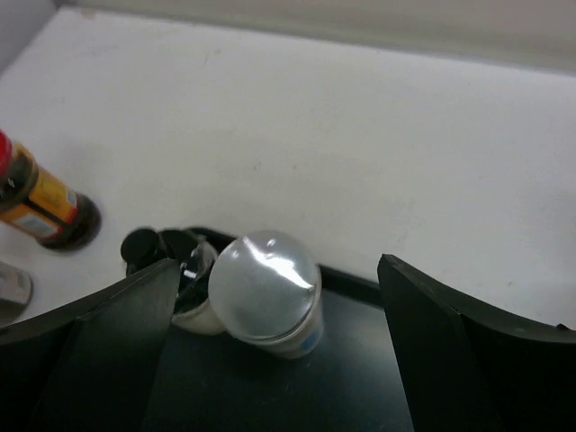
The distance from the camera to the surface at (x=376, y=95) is 421 mm.
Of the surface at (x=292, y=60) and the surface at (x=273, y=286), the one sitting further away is the surface at (x=292, y=60).
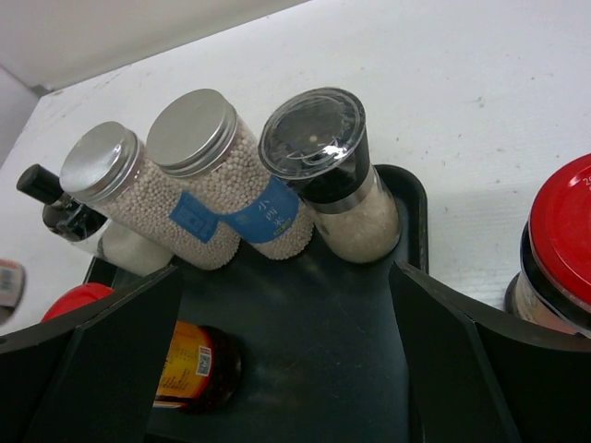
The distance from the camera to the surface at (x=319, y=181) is 190 mm.
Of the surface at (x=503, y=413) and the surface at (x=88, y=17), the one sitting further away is the surface at (x=88, y=17).
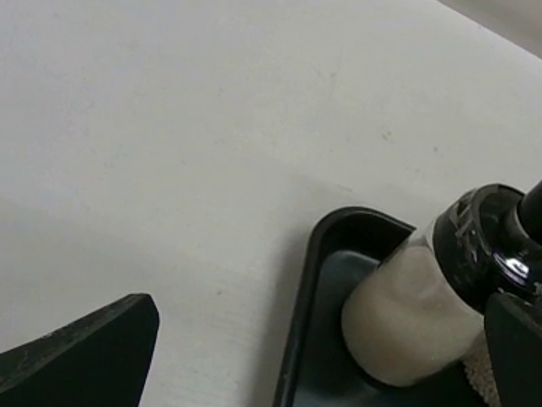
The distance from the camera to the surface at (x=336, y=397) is 284 mm.
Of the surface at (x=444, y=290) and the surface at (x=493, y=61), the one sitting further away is the surface at (x=493, y=61).
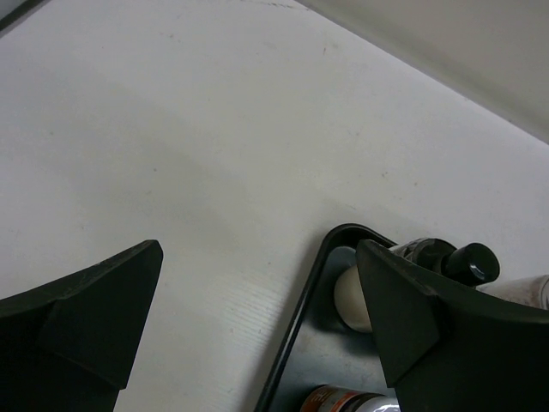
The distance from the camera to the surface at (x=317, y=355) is 294 mm.
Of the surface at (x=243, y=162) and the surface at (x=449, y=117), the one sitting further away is the surface at (x=449, y=117).
